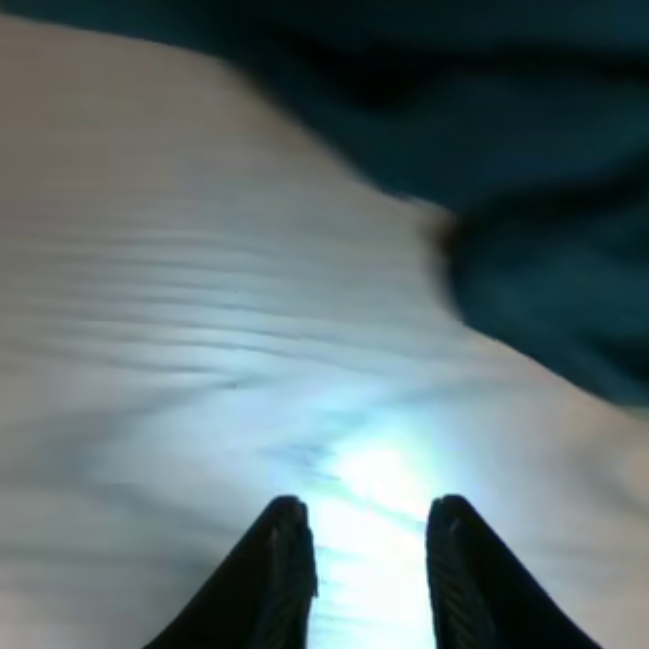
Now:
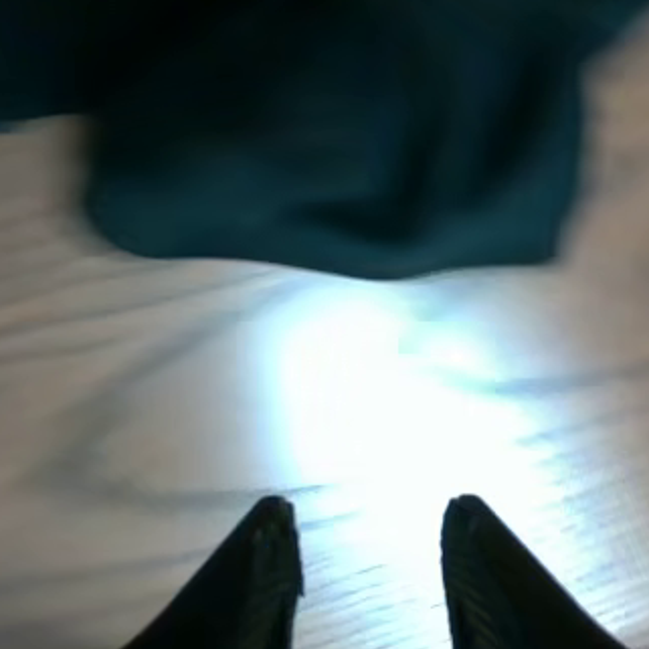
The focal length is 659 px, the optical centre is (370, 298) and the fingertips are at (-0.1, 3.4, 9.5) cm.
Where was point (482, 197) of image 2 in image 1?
out of view
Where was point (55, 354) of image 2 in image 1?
[344, 367]
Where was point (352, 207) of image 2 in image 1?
[623, 346]
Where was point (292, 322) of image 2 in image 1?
[526, 407]
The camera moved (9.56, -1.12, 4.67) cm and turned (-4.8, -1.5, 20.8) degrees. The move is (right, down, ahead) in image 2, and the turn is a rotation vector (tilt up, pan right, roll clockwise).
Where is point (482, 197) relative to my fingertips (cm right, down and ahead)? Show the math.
In image 1: out of view, so can't triangulate
Depth by eye ≈ 19.7 cm
Right of the camera = (x − centre x) × depth ÷ focal length = (482 − 370) × 19.7 ÷ 659 = 3.3 cm
Down from the camera = (y − centre y) × depth ÷ focal length = (197 − 298) × 19.7 ÷ 659 = -3.0 cm
From the fingertips = (right, down, depth) − fingertips = (3.3, -3.0, 19.7) − (-0.1, 3.4, 9.5) = (3.4, -6.4, 10.2) cm
Is that point where the fingertips would close? no
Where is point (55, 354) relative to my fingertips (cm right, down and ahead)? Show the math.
In image 1: (344, 367)
Lens distortion: small
With the camera's turn undone = (344, 367) rotated by (4.8, 1.5, -20.8) degrees = (377, 314)
Shift in x = 377 − 55 = 322 px
Pixels from centre = 377 − 370 = 7 px
Depth = (focal length × move right − pixels from centre × move ahead) ÷ shift = (659 × 9.56 − 7 × 4.67) ÷ 322 = (6300.04 − 32.69) ÷ 322 = 6267.35 ÷ 322 = 19.5 cm
Right of the camera = (x − centre x) × depth ÷ focal length = (55 − 370) × 19.5 ÷ 659 = -9.3 cm
Down from the camera = (y − centre y) × depth ÷ focal length = (354 − 298) × 19.5 ÷ 659 = 1.7 cm
From the fingertips = (right, down, depth) − fingertips = (-9.3, 1.7, 19.5) − (-0.1, 3.4, 9.5) = (-9.2, -1.7, 10.0) cm
Is that point where the fingertips would close? no
